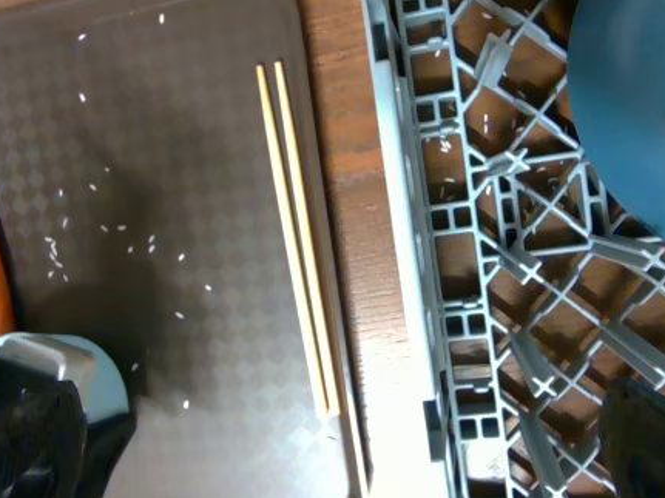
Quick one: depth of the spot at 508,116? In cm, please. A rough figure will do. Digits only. 31
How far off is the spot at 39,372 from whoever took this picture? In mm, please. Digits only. 252
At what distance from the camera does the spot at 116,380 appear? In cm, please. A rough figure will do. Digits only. 35
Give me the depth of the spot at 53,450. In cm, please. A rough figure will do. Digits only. 7
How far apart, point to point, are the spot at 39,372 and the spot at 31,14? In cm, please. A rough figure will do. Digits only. 27
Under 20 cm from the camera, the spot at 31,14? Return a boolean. false
